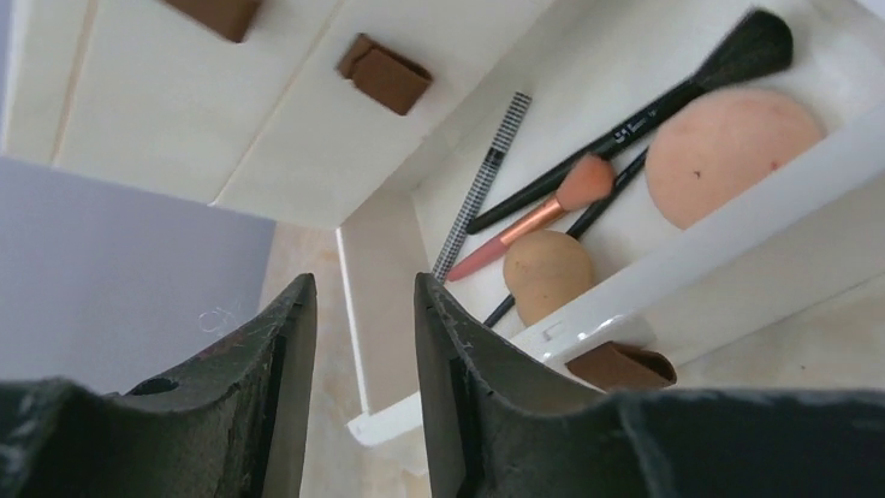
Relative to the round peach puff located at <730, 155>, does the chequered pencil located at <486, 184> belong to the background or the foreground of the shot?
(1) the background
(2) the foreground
(1) the background
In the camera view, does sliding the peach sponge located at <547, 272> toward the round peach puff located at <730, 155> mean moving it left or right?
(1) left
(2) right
(2) right
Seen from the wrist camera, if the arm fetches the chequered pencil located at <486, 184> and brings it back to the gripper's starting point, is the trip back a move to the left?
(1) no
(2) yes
(2) yes
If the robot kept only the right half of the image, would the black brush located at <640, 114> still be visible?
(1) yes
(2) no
(1) yes
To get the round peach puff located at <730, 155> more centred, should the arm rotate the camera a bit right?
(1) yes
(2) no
(1) yes
